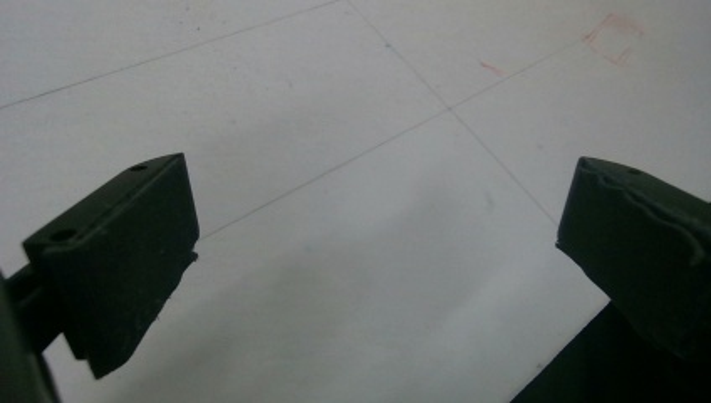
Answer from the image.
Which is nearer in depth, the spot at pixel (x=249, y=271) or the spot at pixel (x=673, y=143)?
spot at pixel (x=249, y=271)

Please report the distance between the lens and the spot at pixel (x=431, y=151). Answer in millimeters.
167

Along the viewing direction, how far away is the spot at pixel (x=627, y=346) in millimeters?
137

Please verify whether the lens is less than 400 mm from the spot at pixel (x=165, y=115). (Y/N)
Y

